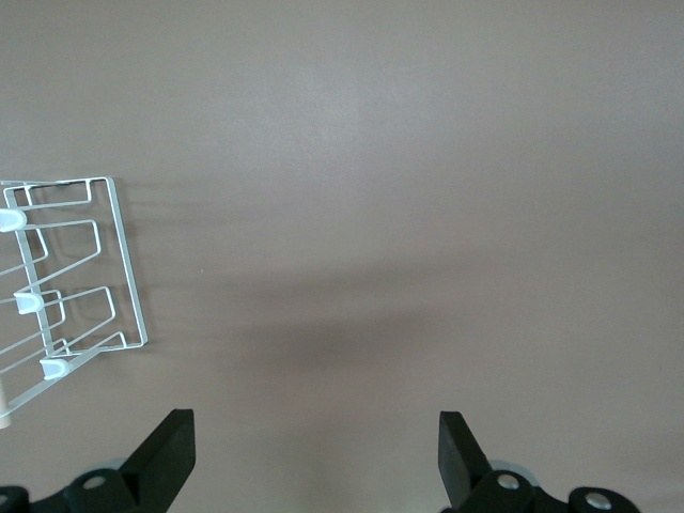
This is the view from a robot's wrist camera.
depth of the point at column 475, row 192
52.9 cm.
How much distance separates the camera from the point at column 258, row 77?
49.7 cm.
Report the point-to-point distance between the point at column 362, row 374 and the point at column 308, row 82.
38.9 cm.
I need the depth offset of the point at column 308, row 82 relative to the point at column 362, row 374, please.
-8.0 cm.
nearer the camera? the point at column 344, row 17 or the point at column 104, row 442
The point at column 344, row 17.
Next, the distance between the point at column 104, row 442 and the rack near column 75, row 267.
26.2 cm.
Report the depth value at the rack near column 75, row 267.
54.4 cm.
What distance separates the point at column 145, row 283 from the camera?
54.9 cm.
